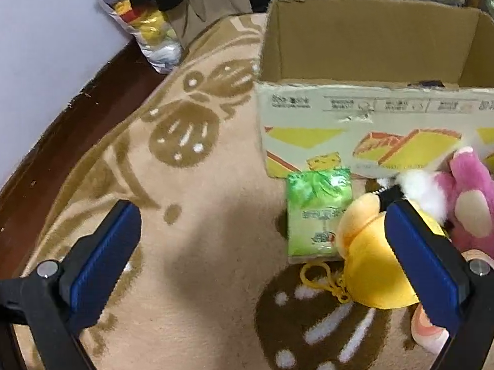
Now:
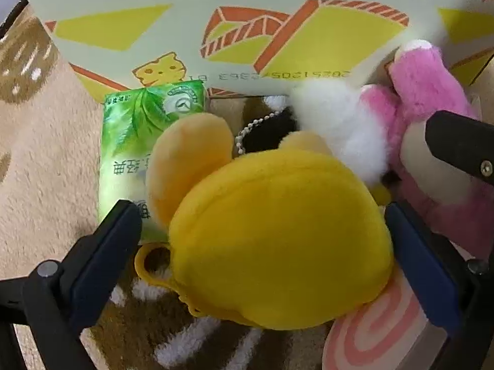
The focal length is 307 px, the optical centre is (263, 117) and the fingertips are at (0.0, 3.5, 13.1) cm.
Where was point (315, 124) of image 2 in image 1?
[410, 194]
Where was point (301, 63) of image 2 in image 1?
[402, 160]
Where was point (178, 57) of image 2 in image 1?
[338, 155]
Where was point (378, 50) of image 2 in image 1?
[444, 153]
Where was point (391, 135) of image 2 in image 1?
[450, 200]
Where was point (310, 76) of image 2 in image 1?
[406, 167]
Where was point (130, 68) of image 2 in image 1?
[306, 158]
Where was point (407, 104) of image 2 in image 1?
[459, 183]
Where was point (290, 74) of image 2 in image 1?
[395, 166]
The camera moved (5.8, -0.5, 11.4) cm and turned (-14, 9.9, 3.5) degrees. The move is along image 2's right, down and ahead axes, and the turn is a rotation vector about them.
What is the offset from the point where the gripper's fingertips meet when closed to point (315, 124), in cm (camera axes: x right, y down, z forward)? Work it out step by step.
Match in image 1: (410, 194)
Lens distortion: too large to triangulate
Depth by eye ≈ 12.3 cm
Right of the camera = (x − centre x) × depth ÷ focal length = (315 − 263) × 12.3 ÷ 307 = 2.1 cm
Down from the camera = (y − centre y) × depth ÷ focal length = (124 − 117) × 12.3 ÷ 307 = 0.3 cm
From the fingertips = (right, down, depth) − fingertips = (2.1, 0.3, 12.3) − (0.0, 3.5, 13.1) = (2.1, -3.2, -0.8) cm
Would the fingertips close on that exact spot? no
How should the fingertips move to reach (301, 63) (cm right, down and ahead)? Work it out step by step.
Match in image 1: (402, 160)
Lens distortion: too large to triangulate
Depth by eye ≈ 14.8 cm
Right of the camera = (x − centre x) × depth ÷ focal length = (301 − 263) × 14.8 ÷ 307 = 1.8 cm
Down from the camera = (y − centre y) × depth ÷ focal length = (63 − 117) × 14.8 ÷ 307 = -2.6 cm
From the fingertips = (right, down, depth) − fingertips = (1.8, -2.6, 14.8) − (0.0, 3.5, 13.1) = (1.8, -6.1, 1.7) cm
Would the fingertips close on that exact spot? no
